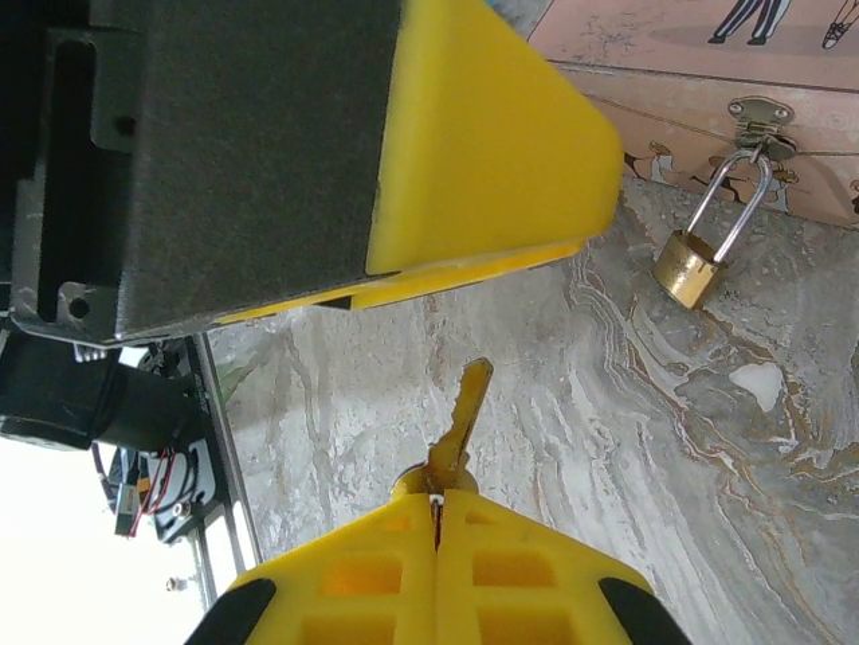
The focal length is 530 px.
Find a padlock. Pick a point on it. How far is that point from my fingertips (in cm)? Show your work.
Where the fingertips would meet: at (437, 521), depth ≈ 9.3 cm
Padlock: at (687, 269), depth ≈ 24.1 cm
Ahead = object depth − fingertip depth = 24.1 − 9.3 = 14.8 cm
Right of the fingertips ≈ 11.7 cm
Down from the fingertips ≈ -6.0 cm
Total distance = √(ahead² + right² + down²) = √(14.8² + 11.7² + (-6.0)²) = 19.8 cm
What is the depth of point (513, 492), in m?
0.268
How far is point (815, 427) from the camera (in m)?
0.209
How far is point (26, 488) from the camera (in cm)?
55.5
